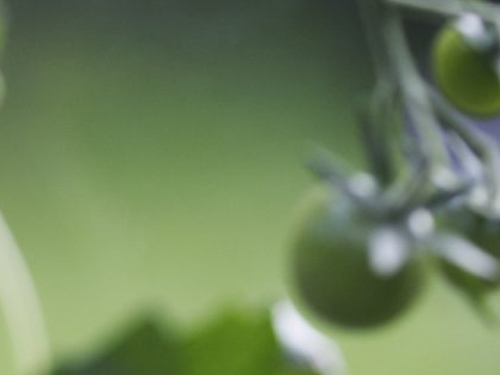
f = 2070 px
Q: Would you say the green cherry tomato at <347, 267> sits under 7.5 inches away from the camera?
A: no
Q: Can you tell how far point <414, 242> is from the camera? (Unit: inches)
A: 13.6 inches
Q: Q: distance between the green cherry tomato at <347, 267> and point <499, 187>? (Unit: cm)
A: 3.2 centimetres
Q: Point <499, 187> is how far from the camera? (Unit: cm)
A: 33.2 centimetres
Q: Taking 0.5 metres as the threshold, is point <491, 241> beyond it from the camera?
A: no
